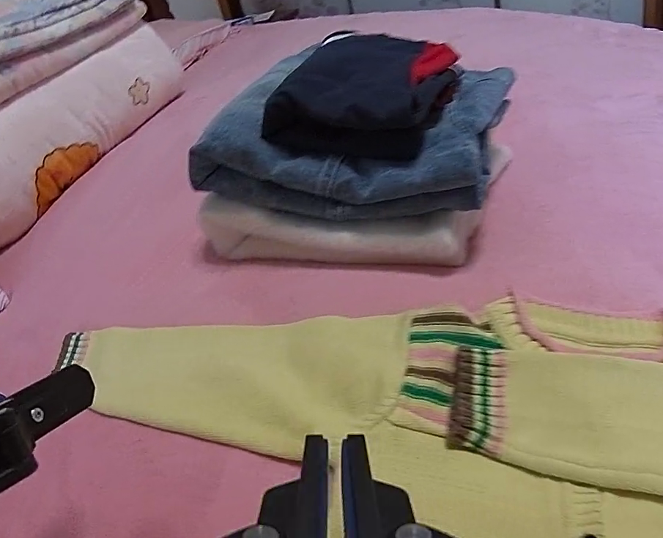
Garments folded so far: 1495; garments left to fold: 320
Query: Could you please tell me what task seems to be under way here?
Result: The robot seems to be folding clothes on a bed.
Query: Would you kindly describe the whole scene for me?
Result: A yellow knitted garment with striped details lies on a pink bed cover, with one sleeve stretched out and the other folded across it. Behind it is a neat stack of folded clothes in white, blue denim and dark navy with a bit of red. Folded bedding sits at the left, and black gripper parts reach in from the bottom and left edges.
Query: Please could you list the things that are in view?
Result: In view are a yellow knitted garment, a stack of folded clothes, folded bedding, a pink bed cover and black gripper parts.
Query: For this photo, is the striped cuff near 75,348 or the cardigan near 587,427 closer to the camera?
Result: The cardigan.
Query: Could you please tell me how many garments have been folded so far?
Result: 1495 garments
